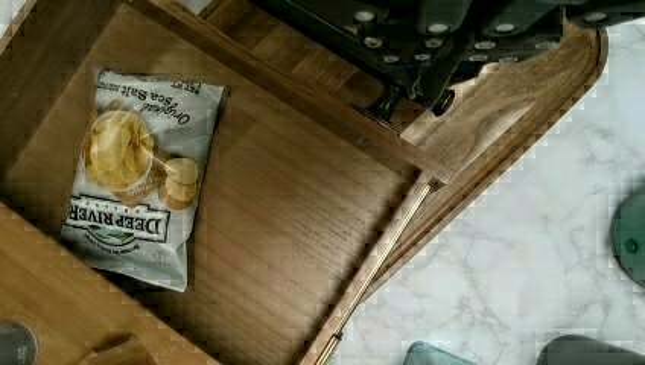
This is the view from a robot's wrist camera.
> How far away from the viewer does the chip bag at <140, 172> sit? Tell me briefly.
The z-distance from the camera to the chip bag at <140, 172> is 0.399 meters.
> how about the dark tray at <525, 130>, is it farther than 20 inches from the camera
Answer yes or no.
No
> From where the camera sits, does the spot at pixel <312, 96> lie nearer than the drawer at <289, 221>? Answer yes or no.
Yes
